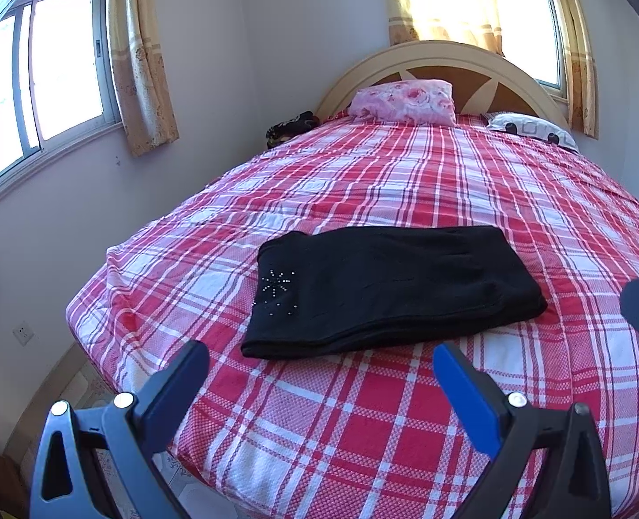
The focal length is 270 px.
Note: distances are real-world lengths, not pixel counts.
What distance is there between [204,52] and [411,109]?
4.253 feet

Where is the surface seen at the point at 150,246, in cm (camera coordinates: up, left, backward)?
(2.4, 28.7, -39.5)

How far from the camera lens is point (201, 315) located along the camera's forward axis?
0.265m

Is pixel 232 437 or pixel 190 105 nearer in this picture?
pixel 232 437

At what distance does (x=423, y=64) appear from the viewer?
123.0 cm

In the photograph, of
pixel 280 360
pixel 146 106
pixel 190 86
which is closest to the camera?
pixel 280 360

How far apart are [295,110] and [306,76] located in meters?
0.284

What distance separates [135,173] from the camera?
105.2 centimetres

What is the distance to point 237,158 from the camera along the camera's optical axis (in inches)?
66.19

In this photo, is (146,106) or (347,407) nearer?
(347,407)

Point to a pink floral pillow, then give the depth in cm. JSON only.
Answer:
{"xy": [405, 98], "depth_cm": 104.1}

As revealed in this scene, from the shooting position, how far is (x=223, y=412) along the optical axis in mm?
178

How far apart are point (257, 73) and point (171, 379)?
2.243 metres

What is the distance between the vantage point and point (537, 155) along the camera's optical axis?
681 mm

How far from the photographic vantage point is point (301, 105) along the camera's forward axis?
1.739 m

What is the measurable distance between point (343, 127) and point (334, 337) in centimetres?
110.4

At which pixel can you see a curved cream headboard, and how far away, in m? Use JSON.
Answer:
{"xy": [442, 55], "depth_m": 1.151}

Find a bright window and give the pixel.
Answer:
(41, 70)

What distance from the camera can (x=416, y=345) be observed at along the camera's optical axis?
20.5cm

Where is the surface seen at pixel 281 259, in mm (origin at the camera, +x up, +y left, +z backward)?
(0, 41, -290)
